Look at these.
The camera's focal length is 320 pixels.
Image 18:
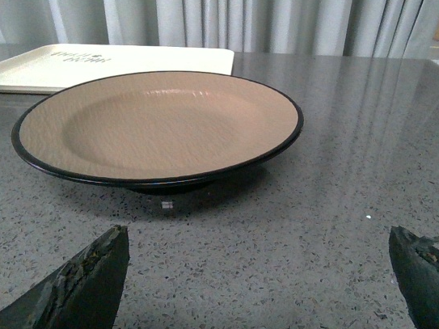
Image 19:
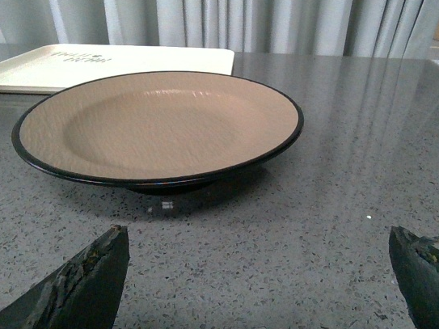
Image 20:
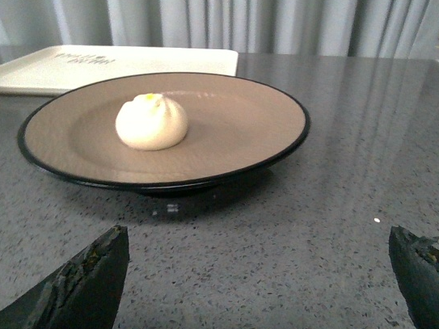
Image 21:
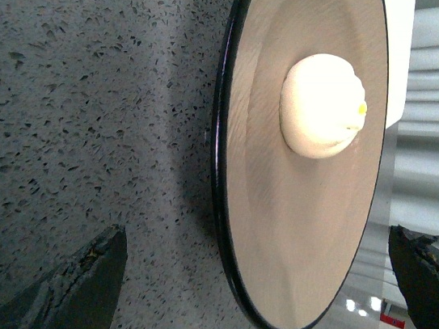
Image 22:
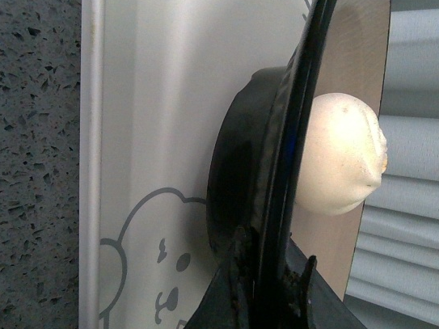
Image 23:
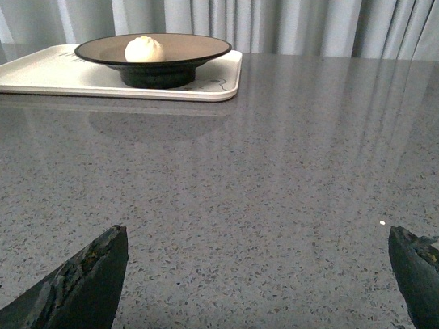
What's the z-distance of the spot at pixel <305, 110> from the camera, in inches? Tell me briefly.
Its depth is about 15.8 in.
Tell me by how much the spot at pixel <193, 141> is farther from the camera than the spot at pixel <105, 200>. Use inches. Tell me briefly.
3.3 in farther.
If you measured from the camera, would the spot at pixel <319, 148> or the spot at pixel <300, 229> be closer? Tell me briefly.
Pretty sure it's the spot at pixel <300, 229>.
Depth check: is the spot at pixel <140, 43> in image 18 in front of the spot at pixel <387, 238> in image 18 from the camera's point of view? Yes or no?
No.
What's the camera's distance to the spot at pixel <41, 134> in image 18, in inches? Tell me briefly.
The depth is 9.2 in.
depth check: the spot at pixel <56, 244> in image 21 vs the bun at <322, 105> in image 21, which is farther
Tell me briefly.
My answer is the bun at <322, 105> in image 21.
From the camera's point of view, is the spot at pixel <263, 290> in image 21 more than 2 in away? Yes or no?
Yes.
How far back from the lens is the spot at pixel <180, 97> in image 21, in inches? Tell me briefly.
Approximately 5.8 in.
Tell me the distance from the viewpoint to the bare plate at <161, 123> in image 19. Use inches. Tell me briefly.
12.2 in, roughly.
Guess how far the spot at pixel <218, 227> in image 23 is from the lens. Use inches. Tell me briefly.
The camera is 8.5 in from the spot at pixel <218, 227> in image 23.
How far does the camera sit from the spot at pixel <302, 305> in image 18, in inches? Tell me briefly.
Roughly 6.5 in.
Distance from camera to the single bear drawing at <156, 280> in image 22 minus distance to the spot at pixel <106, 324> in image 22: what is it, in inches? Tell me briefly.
The gap is 1.0 in.
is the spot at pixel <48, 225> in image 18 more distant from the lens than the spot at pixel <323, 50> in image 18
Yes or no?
No.
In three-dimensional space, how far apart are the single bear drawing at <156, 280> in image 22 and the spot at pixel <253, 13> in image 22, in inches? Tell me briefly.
I'd say 5.8 in.
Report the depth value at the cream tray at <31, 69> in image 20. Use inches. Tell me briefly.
About 21.8 in from the camera.
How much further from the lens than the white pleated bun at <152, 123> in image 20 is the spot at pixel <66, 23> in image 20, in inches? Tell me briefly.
Looks like 17.2 in.
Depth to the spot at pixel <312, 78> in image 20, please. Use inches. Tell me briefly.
Roughly 20.9 in from the viewpoint.
